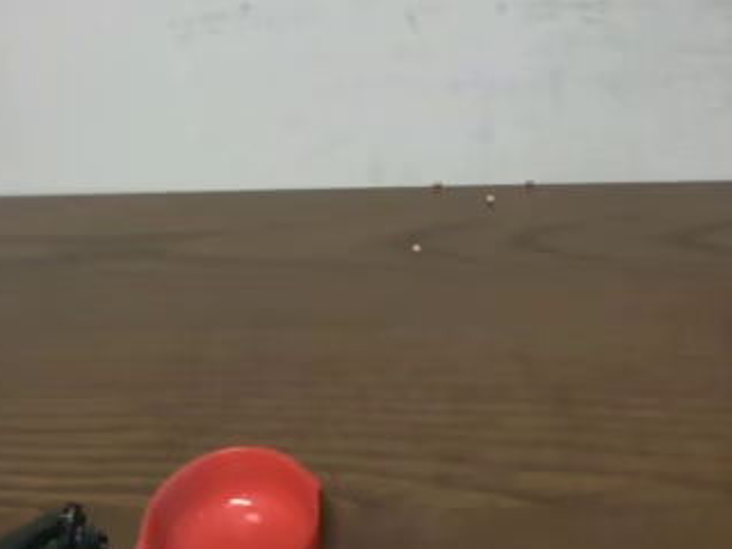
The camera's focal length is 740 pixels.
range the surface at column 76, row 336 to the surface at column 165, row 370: 74 mm
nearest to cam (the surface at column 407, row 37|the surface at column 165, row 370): The surface at column 165, row 370
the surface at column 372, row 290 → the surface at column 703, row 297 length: 205 mm
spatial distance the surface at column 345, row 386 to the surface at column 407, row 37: 291 mm
